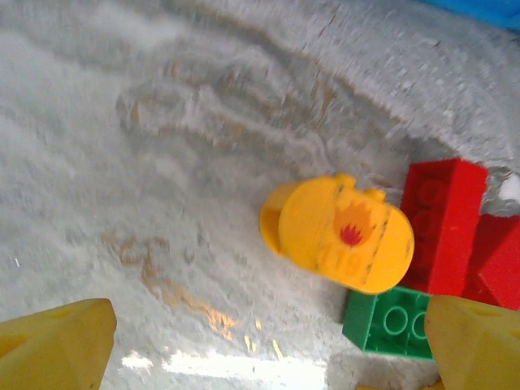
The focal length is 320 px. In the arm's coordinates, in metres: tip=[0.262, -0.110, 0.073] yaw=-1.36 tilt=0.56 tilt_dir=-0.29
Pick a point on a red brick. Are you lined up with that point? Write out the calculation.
Red brick: pixel (443, 223)
Where the gripper would land: (232, 274)
Gap right in the picture ≈ 0.090 m
Gap up in the picture ≈ 0.025 m
Picture right, in the arm's axes = (cos(yaw), sin(yaw)) = (cos(-1.36), sin(-1.36)) = (0.209, -0.978)
Picture up, in the arm's axes = (-sin(yaw), cos(yaw)) = (0.978, 0.209)
Move = gap right * picture right + gap up * picture up = 0.090 * (0.209, -0.978) + 0.025 * (0.978, 0.209) = (0.043, -0.083) m
New position = tip + move = (0.262, -0.110) + (0.043, -0.083) = (0.305, -0.193) m
Distance to move = sqrt(0.043^2 + (-0.083)^2) = 0.093 m
Lined up (within 0.02 m)? 0.093 >= 0.02, so no
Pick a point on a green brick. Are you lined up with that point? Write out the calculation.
Green brick: pixel (390, 321)
Where the gripper would land: (232, 274)
Gap right in the picture ≈ 0.073 m
Gap up in the picture ≈ -0.023 m
Picture right, in the arm's axes = (cos(yaw), sin(yaw)) = (cos(-1.36), sin(-1.36)) = (0.209, -0.978)
Picture up, in the arm's axes = (-sin(yaw), cos(yaw)) = (0.978, 0.209)
Move = gap right * picture right + gap up * picture up = 0.073 * (0.209, -0.978) + (-0.023) * (0.978, 0.209) = (-0.007, -0.076) m
New position = tip + move = (0.262, -0.110) + (-0.007, -0.076) = (0.255, -0.186) m
Distance to move = sqrt((-0.007)^2 + (-0.076)^2) = 0.076 m
Lined up (within 0.02 m)? 0.076 >= 0.02, so no
